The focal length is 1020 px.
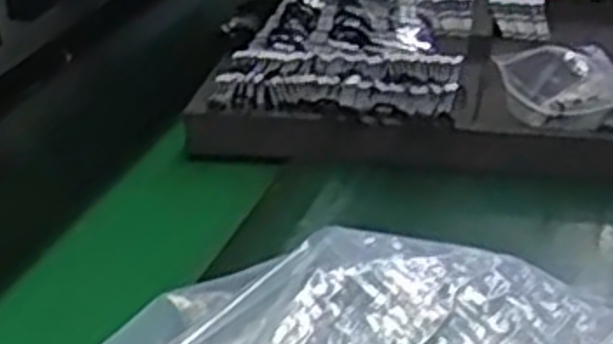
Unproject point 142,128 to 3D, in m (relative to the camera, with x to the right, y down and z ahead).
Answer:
(-0.173, -0.046, 1.086)

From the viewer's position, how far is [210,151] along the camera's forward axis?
79.3 centimetres

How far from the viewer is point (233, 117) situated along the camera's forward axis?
78.4 cm

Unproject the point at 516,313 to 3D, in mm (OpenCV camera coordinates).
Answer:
(71, 48, 341)

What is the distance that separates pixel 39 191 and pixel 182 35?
217mm

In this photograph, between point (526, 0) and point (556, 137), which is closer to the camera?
point (556, 137)

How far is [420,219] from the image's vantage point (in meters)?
0.74

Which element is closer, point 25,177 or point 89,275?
point 89,275

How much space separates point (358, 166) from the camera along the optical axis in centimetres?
76.9

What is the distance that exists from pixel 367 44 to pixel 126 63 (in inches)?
11.77

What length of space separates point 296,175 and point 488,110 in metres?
0.15

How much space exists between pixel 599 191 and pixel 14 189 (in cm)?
59.2

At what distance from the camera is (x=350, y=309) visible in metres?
0.34

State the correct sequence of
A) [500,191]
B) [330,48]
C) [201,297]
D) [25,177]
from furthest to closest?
[25,177] → [330,48] → [500,191] → [201,297]

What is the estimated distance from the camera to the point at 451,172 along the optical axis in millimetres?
758

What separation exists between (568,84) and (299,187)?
9.10 inches

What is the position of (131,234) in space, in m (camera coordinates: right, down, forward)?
(-0.134, 0.048, 0.789)

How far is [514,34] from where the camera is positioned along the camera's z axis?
94.4 centimetres

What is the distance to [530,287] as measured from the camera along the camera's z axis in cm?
35.5

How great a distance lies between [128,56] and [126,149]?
0.10m

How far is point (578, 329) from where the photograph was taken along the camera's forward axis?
33.8cm

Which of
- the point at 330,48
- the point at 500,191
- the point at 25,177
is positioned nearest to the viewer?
the point at 500,191

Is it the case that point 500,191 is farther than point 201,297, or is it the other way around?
point 500,191
